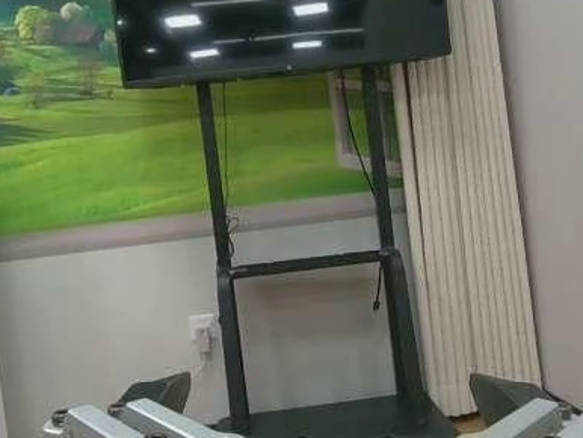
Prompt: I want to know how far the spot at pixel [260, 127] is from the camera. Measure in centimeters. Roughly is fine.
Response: Roughly 198 centimeters from the viewpoint.

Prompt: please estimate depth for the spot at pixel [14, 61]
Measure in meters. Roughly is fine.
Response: I'd say 1.92 meters.

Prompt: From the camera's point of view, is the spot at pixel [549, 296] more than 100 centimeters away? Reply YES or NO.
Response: YES.

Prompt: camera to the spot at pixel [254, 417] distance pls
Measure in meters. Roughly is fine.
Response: It's about 1.92 meters away.

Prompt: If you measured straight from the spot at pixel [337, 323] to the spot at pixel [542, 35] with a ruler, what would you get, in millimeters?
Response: Looks like 1093 millimeters.

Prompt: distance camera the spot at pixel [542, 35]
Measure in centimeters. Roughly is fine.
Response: The depth is 171 centimeters.

